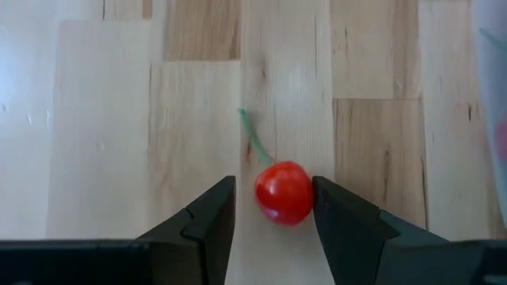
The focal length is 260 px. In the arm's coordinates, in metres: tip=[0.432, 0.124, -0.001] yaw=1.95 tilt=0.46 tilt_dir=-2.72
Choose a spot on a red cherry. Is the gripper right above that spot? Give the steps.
Red cherry: at (283, 192)
Going straight down, the gripper lands at: (279, 189)
Gap right in the picture ≈ 0.001 m
Gap up in the picture ≈ -0.002 m
Picture right, in the arm's axes = (cos(yaw), sin(yaw)) = (cos(1.95), sin(1.95)) = (-0.370, 0.929)
Picture up, in the arm's axes = (-sin(yaw), cos(yaw)) = (-0.929, -0.370)
Move = gap right × picture right + gap up × picture up = 0.001 × (-0.370, 0.929) + (-0.002) × (-0.929, -0.370) = (0.001, 0.002) m
New position = tip + move = (0.432, 0.124) + (0.001, 0.002) = (0.433, 0.126) m
Distance to move = √(0.001² + 0.002²) = 0.002 m
Lined up (within 0.02 m)? 0.002 < 0.02, so yes
